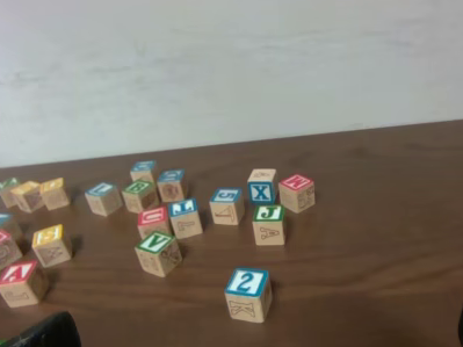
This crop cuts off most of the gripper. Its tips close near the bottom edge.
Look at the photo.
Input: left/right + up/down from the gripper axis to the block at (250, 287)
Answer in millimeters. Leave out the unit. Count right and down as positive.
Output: (-7, 116)
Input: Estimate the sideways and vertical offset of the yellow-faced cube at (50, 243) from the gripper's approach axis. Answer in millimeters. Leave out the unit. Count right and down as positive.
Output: (-219, 134)
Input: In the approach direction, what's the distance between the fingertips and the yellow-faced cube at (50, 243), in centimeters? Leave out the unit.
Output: 26.5
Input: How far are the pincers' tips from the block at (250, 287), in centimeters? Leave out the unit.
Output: 20.6
